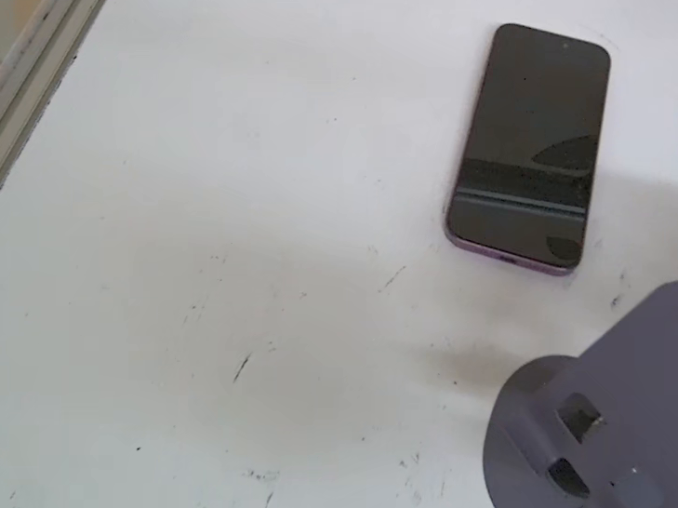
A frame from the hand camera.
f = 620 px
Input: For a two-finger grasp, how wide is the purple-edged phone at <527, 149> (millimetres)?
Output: 70 millimetres
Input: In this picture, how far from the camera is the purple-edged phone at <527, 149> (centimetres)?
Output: About 33.8 centimetres from the camera.
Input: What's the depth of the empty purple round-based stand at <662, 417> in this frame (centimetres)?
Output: It's about 19.9 centimetres away.
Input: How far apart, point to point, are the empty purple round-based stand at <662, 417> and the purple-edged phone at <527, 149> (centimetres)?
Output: Estimated: 17.1 centimetres.
